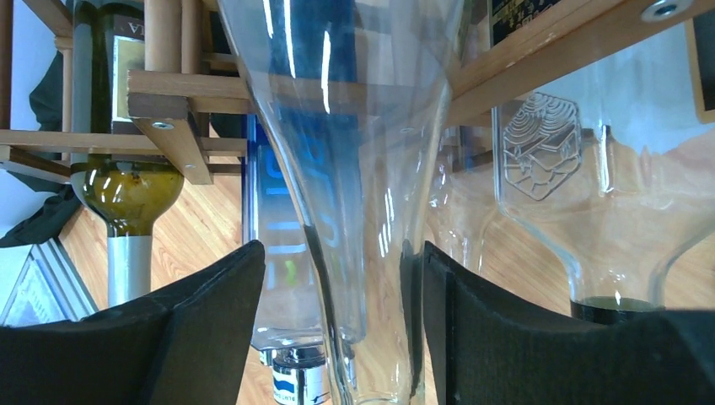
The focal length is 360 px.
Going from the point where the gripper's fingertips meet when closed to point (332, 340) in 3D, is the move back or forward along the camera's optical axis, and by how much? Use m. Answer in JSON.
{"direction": "back", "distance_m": 0.030}

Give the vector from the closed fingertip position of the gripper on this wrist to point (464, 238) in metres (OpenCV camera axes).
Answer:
(0.098, 0.013, 0.155)

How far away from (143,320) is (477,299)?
0.070 metres

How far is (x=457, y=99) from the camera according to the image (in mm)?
121

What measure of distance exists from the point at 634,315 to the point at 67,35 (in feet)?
1.371

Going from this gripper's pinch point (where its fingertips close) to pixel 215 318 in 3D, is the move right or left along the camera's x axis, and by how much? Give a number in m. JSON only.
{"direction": "left", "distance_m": 0.031}

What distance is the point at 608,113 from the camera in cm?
12.3

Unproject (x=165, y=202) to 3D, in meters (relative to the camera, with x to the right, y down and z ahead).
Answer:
(-0.143, 0.001, 0.275)

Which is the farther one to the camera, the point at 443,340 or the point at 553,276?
the point at 553,276

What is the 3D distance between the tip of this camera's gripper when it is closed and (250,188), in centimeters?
10.0

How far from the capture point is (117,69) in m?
0.244

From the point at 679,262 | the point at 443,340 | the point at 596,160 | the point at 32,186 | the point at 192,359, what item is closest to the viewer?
the point at 192,359

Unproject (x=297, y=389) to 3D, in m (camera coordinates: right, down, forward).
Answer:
(-0.030, 0.100, 0.190)

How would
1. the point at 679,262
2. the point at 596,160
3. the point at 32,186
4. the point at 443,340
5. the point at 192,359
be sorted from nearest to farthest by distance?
the point at 192,359, the point at 443,340, the point at 596,160, the point at 679,262, the point at 32,186

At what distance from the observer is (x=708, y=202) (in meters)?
0.124

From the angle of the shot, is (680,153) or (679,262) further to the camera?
(679,262)

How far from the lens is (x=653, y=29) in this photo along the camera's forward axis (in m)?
0.076

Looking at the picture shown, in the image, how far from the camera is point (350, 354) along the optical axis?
0.119 m

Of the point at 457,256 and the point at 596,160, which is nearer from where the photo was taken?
the point at 596,160

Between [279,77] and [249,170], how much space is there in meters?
0.138

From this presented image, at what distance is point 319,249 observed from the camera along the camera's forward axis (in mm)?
112

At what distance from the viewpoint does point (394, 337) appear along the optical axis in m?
0.118

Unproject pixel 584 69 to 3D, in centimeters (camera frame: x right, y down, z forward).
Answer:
(7.8, -4.4, 12.2)

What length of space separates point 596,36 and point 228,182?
413 mm

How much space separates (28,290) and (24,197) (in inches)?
7.47

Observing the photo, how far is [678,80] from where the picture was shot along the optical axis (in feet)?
0.375

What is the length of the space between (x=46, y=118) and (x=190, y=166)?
427 millimetres
